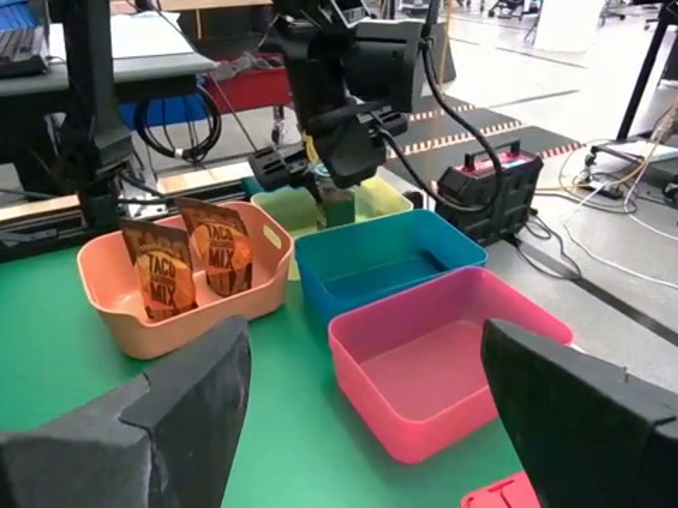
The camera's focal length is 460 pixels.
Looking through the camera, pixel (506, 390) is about 0.092 metres away.
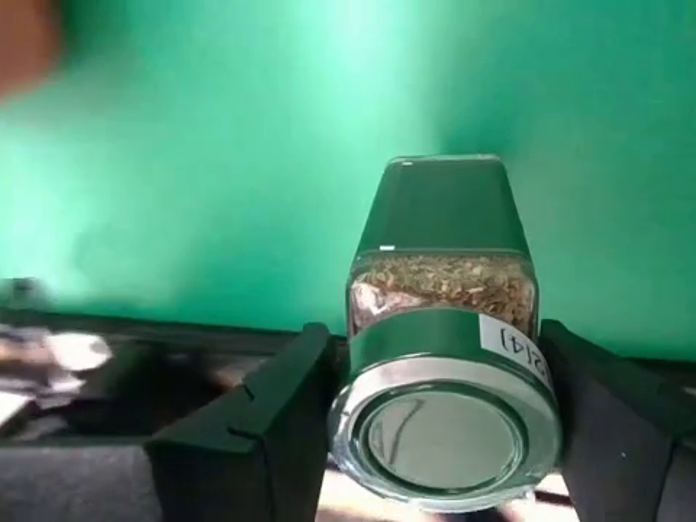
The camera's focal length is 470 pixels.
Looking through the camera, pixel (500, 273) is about 0.092 metres away.
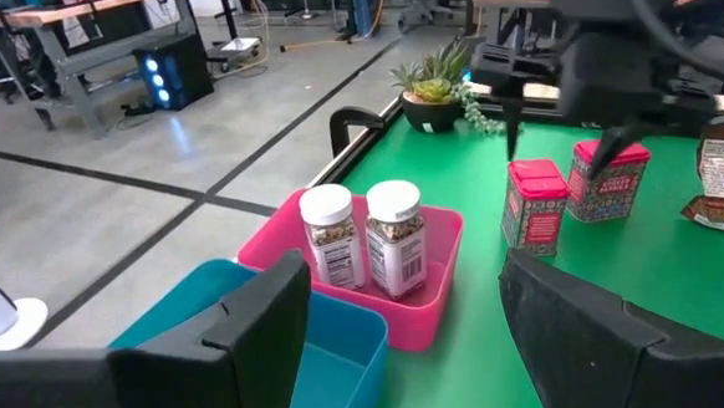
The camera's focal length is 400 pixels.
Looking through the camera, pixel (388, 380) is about 0.335 metres away.
